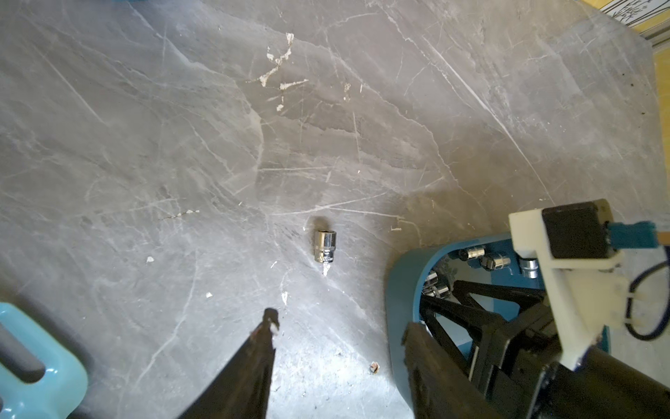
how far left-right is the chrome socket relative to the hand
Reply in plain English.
From here, 0.4 in to the left.
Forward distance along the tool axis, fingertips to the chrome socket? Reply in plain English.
Approx. 4.1 in.
